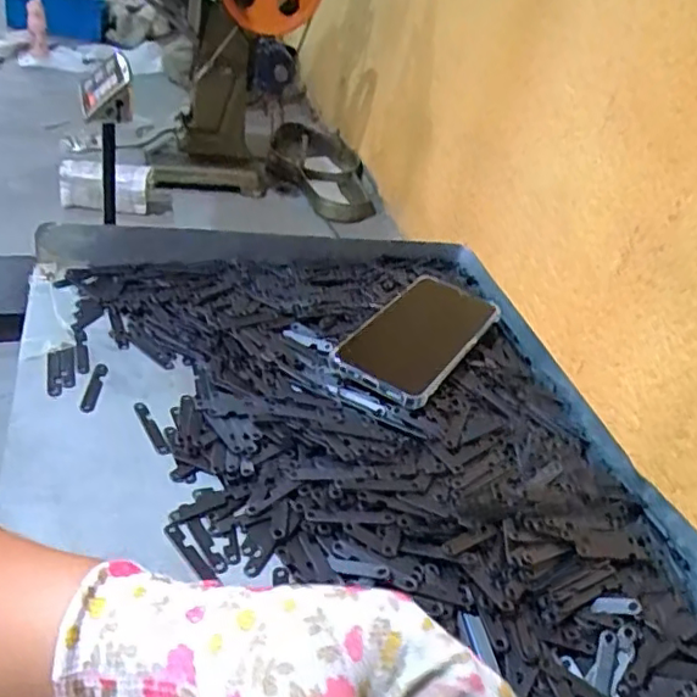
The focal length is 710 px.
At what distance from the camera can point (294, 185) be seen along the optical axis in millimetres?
2770

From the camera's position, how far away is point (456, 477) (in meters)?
0.44

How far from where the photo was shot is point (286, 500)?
0.42 m

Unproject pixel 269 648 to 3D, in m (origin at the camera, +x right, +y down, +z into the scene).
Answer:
(-0.024, 0.091, 0.214)

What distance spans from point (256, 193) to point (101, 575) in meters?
2.52

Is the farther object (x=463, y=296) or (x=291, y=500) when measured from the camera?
(x=463, y=296)

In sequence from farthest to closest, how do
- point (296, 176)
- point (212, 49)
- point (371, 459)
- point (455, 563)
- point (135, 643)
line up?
point (296, 176), point (212, 49), point (371, 459), point (455, 563), point (135, 643)

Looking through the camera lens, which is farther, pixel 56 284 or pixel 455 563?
pixel 56 284

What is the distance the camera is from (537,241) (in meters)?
1.69

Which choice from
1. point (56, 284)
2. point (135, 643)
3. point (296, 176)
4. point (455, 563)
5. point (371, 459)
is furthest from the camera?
point (296, 176)

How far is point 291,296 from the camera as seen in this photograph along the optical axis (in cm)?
59.1

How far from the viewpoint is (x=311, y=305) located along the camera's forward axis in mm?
584

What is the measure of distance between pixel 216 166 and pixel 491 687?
248.3cm

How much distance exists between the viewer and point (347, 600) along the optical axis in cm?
23.3

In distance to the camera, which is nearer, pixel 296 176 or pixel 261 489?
pixel 261 489

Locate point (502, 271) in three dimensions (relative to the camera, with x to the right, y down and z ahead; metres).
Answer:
(0.411, -0.207, 1.878)

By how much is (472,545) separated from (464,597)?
34 millimetres

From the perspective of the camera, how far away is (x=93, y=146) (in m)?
2.37

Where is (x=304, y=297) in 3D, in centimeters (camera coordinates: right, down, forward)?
(-3.7, -4.3, 59.4)

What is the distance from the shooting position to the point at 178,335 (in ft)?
1.81

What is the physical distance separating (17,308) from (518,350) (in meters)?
1.49

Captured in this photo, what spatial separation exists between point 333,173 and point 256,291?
2335 millimetres

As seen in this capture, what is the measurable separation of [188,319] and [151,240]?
102 millimetres
